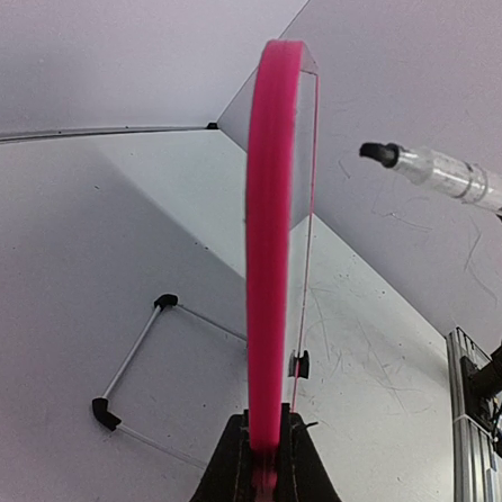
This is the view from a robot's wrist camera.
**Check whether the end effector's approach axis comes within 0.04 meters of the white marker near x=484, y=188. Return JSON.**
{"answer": false}

